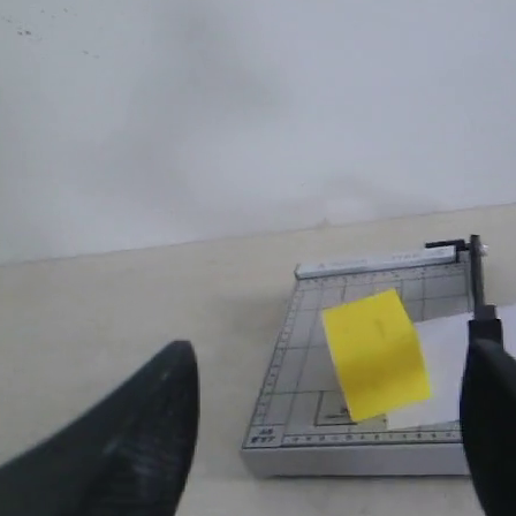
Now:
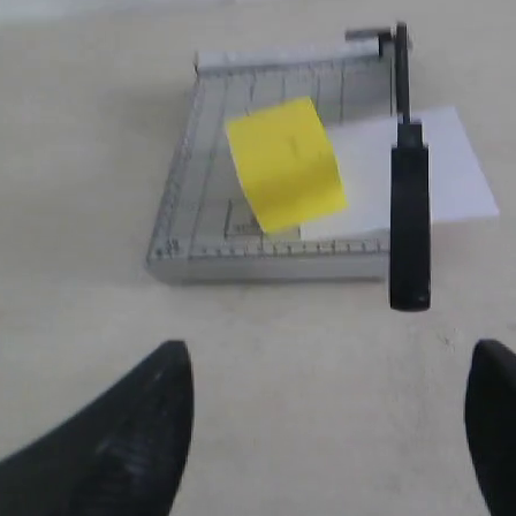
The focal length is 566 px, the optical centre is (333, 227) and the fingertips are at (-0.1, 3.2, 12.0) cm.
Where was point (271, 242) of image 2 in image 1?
[359, 431]
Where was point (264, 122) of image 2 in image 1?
[355, 308]
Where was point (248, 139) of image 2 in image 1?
[341, 323]
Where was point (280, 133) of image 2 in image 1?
[369, 316]
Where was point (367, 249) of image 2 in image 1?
[453, 438]
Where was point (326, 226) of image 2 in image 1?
[412, 416]
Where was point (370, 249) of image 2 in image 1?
[455, 438]
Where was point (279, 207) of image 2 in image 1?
[368, 391]
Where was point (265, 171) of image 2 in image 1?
[356, 351]
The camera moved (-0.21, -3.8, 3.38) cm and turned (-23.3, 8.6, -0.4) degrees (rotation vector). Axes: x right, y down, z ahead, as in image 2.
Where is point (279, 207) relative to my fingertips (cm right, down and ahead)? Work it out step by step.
Same point in image 1: (368, 391)
Lens distortion: small
Corrected for the turn = (368, 391) rotated by (23.3, -8.6, 0.4) degrees = (282, 156)
Parallax in y = 156 − 207 = -51 px
Pixels from centre = 156 − 227 = -71 px
Depth = (focal length × move down − pixels from centre × move ahead) ÷ parallax = (566 × (-3.8) − (-71) × 3.38) ÷ (-51) = (-2150.8 − (-239.98)) ÷ (-51) = -1910.82 ÷ (-51) = 37.5 cm
Right of the camera = (x − centre x) × depth ÷ focal length = (279 − 333) × 37.5 ÷ 566 = -3.6 cm
Down from the camera = (y − centre y) × depth ÷ focal length = (207 − 227) × 37.5 ÷ 566 = -1.3 cm
From the fingertips = (right, down, depth) − fingertips = (-3.6, -1.3, 37.5) − (-0.1, 3.2, 12.0) = (-3.5, -4.5, 25.5) cm
Between the fingers? no
